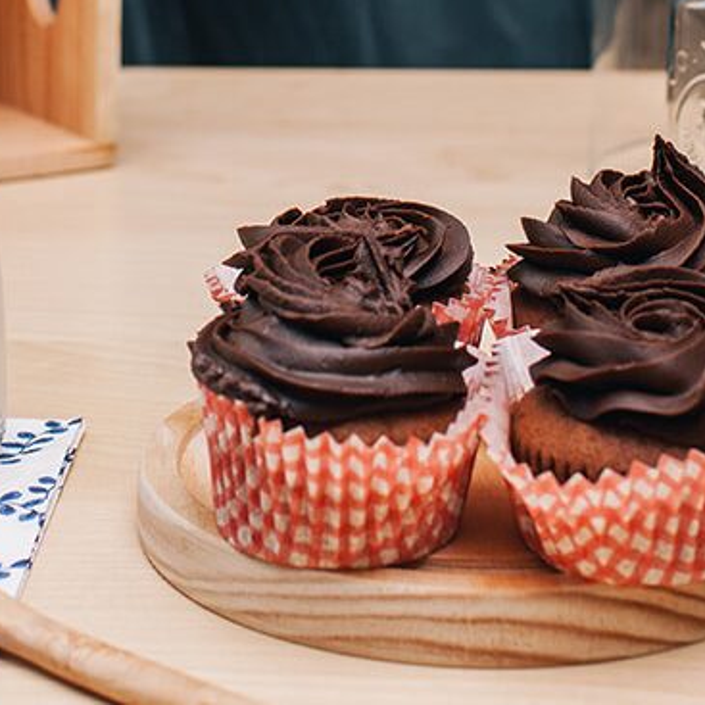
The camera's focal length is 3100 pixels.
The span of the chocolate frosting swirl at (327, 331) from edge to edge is 6 cm.
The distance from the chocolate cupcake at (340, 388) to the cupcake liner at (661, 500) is 8 cm.
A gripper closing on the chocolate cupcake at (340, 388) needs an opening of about 7 cm.
